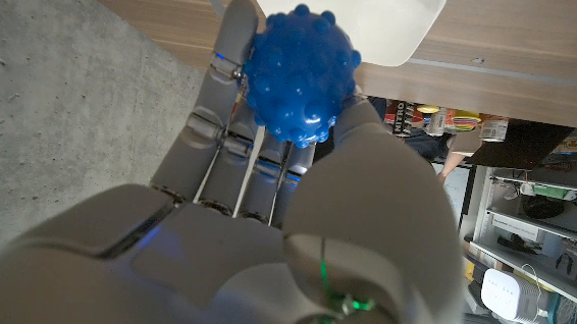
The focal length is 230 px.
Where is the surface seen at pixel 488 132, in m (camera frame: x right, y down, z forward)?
(0.665, -0.089, 0.738)

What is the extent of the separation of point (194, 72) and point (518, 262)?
262.3 centimetres

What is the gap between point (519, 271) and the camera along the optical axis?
67.95 inches

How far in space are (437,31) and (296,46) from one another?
31.3cm

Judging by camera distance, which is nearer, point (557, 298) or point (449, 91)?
point (449, 91)

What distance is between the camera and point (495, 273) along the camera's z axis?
5.875ft

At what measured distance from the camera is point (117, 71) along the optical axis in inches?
18.22

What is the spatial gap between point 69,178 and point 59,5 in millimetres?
252

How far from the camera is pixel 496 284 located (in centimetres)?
177.4

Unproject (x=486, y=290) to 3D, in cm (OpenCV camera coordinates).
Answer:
(166.3, 100.1, 184.6)

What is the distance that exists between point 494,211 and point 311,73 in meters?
2.81

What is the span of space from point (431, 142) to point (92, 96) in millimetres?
1734

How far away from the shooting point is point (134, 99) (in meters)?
0.52

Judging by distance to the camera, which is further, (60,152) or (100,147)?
(100,147)

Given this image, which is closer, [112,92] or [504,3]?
[504,3]

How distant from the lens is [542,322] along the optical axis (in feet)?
5.41

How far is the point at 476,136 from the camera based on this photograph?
104.2 cm

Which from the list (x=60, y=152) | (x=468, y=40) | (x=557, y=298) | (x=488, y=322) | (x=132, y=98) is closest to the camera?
(x=468, y=40)

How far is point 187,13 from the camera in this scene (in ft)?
1.26

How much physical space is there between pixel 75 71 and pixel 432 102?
78.1 centimetres

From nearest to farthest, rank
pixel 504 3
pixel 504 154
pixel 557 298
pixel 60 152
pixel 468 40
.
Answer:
pixel 504 3
pixel 468 40
pixel 60 152
pixel 504 154
pixel 557 298

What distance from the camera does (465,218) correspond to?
2.18 meters

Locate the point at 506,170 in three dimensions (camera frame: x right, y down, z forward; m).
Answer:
(1.987, 0.074, 2.020)
